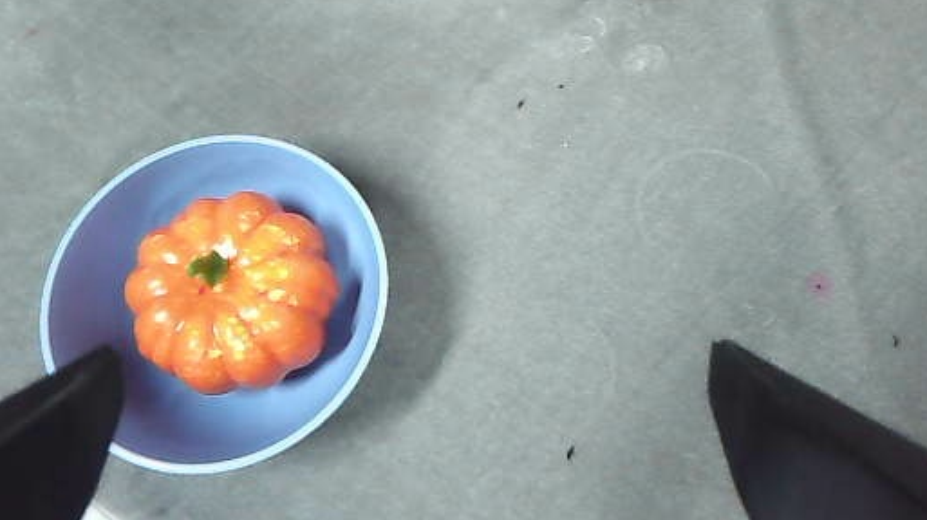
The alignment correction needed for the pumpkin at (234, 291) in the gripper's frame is 71mm to the left and 84mm down.
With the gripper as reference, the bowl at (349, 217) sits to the left.
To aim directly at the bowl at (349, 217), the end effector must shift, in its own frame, down.
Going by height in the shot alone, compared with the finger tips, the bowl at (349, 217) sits higher.
